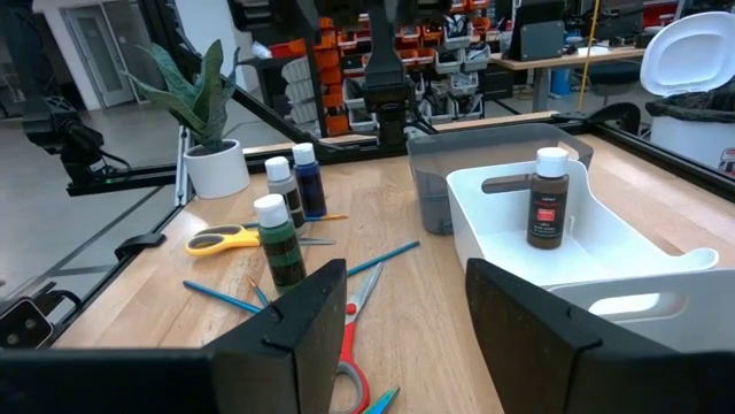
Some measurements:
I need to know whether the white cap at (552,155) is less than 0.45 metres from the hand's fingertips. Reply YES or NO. YES.
